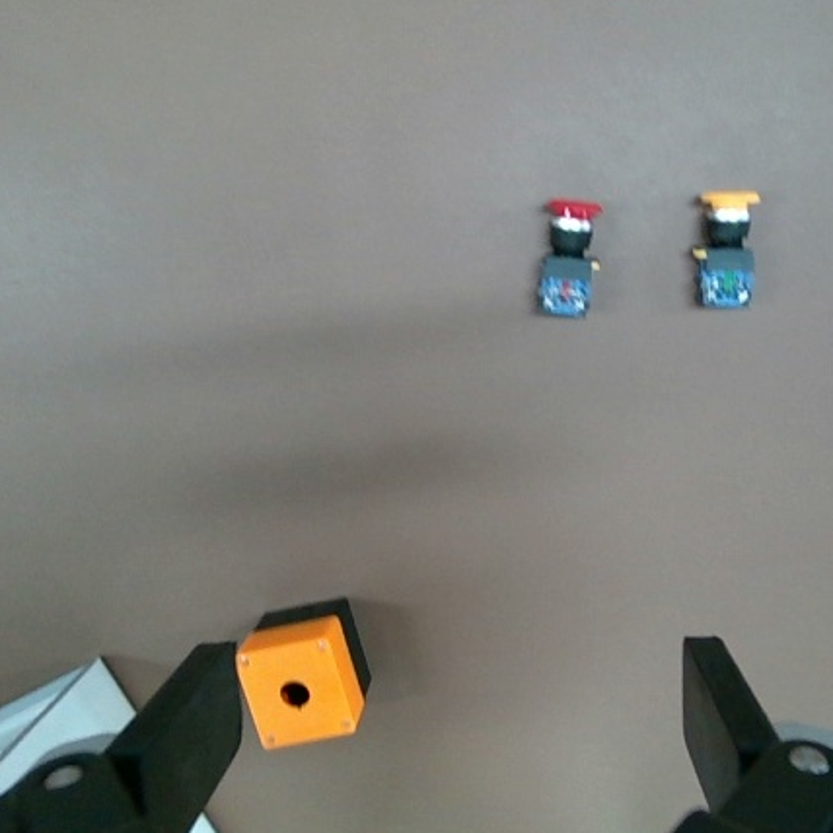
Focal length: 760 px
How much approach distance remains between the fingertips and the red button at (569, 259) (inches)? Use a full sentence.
The forward offset of the red button at (569, 259) from the gripper's fingertips along the gripper's pointing direction is 14.2 inches.

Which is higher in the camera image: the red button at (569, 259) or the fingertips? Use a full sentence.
The red button at (569, 259) is higher in the camera image.

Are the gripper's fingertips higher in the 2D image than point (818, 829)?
Yes.

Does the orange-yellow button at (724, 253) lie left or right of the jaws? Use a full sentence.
Relative to the gripper, the orange-yellow button at (724, 253) is on the right.

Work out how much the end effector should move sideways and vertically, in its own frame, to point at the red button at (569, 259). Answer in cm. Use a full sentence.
In the gripper's own frame, pointing the fingers straight at the red button at (569, 259) calls for a shift of 5.4 centimetres to the right and 9.9 centimetres up.

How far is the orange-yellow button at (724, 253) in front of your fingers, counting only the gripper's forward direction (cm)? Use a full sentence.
The remaining forward travel before the fingers are even with the orange-yellow button at (724, 253) is 35.4 centimetres.

